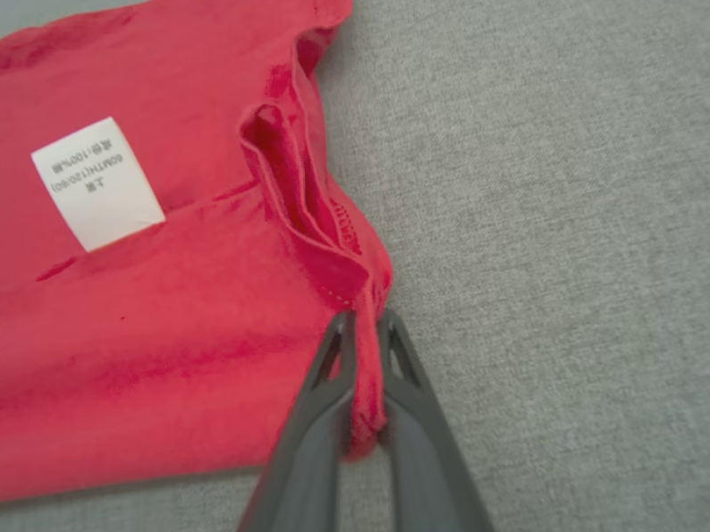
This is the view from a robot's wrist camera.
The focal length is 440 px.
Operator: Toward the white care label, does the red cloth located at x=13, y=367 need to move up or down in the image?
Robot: up
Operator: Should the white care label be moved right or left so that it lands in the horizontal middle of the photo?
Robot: right
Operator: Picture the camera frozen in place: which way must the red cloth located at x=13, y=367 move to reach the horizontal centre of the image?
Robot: right
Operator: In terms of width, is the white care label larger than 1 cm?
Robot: yes
